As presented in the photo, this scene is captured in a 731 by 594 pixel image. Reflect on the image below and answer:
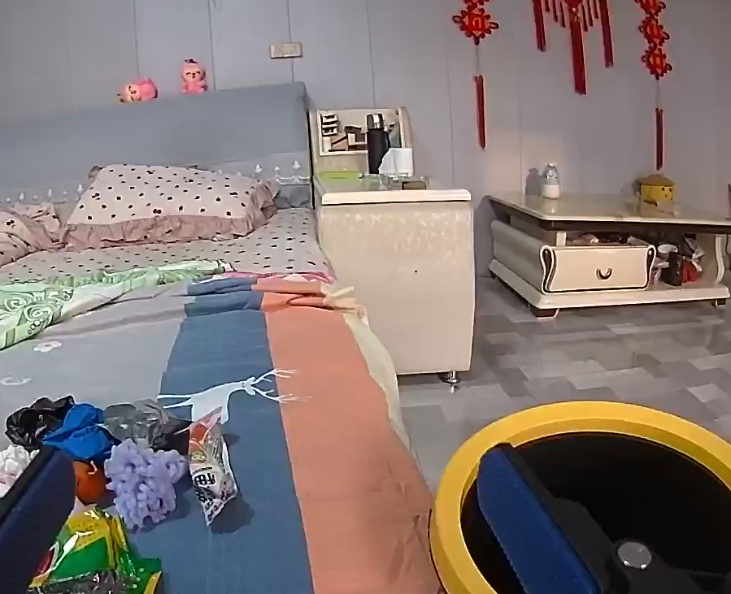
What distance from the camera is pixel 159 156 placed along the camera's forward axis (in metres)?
2.01

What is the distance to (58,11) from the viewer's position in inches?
78.68

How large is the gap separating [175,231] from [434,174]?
1411mm

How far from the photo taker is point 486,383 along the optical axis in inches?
62.63

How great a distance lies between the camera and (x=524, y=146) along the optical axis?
255.6cm

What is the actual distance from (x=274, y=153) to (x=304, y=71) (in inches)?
22.23

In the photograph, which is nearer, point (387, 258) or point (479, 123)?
point (387, 258)

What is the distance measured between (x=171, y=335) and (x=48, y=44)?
242.0 centimetres

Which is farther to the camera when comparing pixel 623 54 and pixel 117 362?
pixel 623 54

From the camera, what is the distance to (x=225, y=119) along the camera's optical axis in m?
2.10

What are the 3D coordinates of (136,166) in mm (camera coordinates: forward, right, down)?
(1894, -947, -562)

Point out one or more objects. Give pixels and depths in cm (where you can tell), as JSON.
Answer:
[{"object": "snack bag", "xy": [102, 550], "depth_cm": 21.3}, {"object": "yellow-rimmed bin", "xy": [711, 444]}]

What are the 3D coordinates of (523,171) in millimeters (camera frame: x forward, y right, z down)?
(2596, 882, -681)

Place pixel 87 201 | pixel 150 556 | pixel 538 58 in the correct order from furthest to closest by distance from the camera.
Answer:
pixel 538 58, pixel 87 201, pixel 150 556

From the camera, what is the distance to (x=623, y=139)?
2604 millimetres

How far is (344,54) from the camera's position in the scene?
90.80 inches

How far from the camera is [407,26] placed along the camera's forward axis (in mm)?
2294

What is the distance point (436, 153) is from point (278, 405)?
225.3 centimetres
